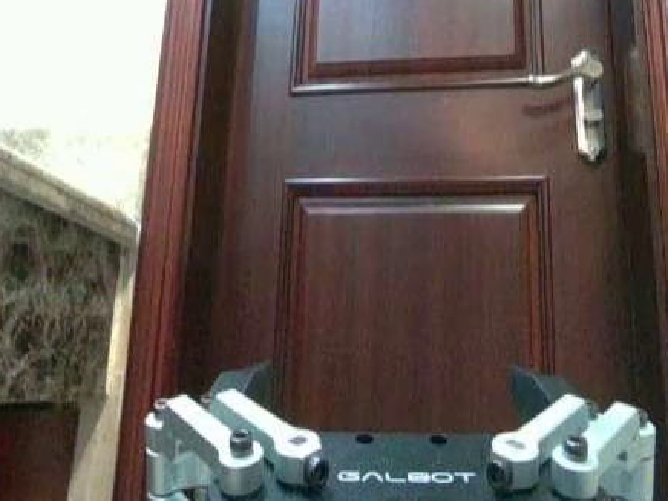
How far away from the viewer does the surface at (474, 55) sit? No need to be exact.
~0.88 meters
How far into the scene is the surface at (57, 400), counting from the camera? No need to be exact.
~0.69 meters
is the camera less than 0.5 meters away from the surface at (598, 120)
Nope
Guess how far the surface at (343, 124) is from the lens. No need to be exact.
~0.91 meters
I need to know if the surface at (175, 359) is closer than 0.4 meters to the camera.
Nope
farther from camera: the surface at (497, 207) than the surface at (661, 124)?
Yep
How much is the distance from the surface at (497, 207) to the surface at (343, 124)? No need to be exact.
~0.29 meters
